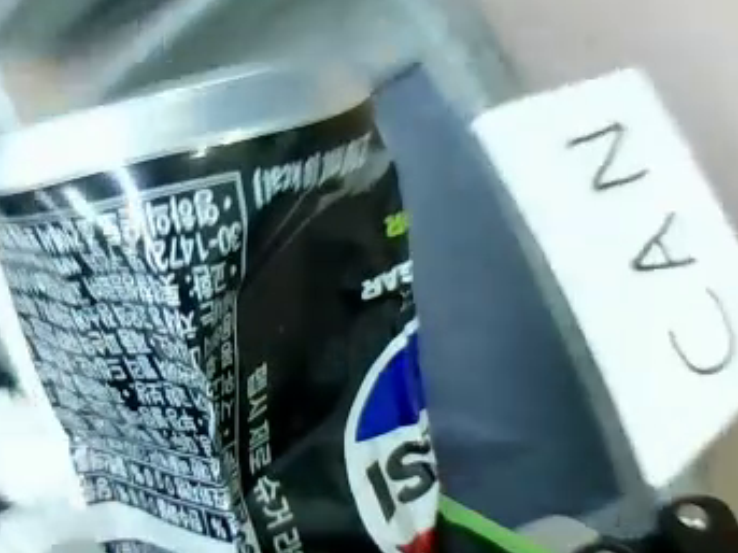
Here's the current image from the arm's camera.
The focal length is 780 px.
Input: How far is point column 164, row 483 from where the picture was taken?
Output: 105 millimeters
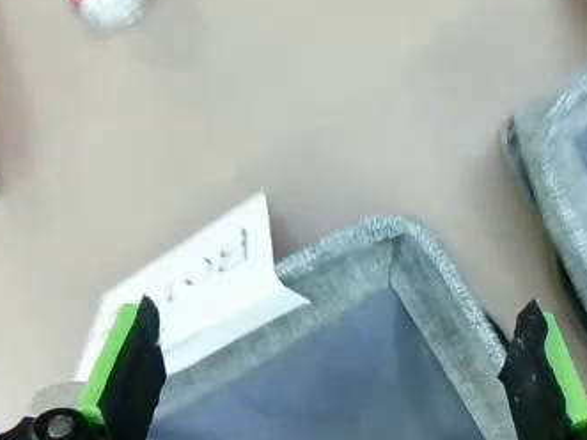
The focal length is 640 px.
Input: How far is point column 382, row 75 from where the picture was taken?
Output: 386 millimeters
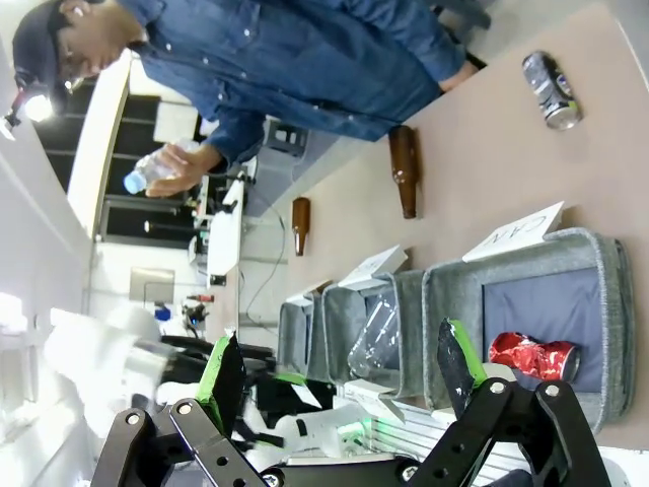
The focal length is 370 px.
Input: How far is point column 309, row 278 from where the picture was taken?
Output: 1154 millimeters
